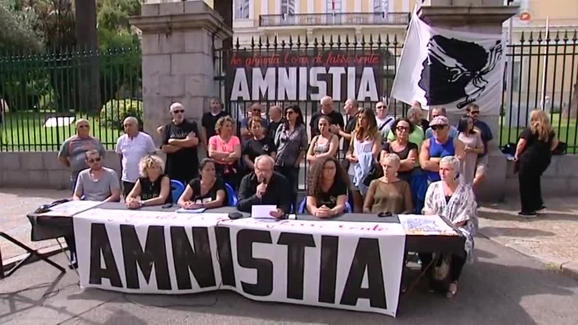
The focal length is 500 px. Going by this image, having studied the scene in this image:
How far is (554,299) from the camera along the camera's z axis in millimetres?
4535

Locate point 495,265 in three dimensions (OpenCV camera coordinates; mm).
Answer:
(2249, 1123, 5453)

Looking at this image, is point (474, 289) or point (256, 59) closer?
point (474, 289)

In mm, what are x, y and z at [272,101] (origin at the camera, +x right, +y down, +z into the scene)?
(-294, -1078, 8875)

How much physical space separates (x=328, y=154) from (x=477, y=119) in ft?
10.9

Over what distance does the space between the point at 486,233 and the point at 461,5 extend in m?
3.81

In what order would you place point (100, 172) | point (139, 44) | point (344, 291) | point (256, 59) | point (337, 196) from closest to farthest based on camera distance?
point (344, 291) < point (337, 196) < point (100, 172) < point (256, 59) < point (139, 44)

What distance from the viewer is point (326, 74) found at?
867 cm

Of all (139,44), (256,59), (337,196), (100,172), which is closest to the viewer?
(337,196)

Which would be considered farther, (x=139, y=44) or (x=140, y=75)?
(x=139, y=44)

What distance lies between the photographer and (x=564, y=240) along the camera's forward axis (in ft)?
20.5

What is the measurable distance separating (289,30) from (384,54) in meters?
35.4

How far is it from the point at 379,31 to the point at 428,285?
1531 inches

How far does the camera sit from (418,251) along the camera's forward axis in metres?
4.20

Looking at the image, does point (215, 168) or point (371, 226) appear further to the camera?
point (215, 168)

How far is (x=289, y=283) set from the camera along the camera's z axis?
436 cm

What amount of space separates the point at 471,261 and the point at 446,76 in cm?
425

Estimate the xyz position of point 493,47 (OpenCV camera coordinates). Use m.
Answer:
(3.38, -1.90, 8.28)

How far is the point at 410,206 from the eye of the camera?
16.9 feet

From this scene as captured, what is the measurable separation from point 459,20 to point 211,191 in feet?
17.5

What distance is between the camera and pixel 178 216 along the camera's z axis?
187 inches

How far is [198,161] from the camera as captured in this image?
24.8 feet

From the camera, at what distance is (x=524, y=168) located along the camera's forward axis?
7617 millimetres
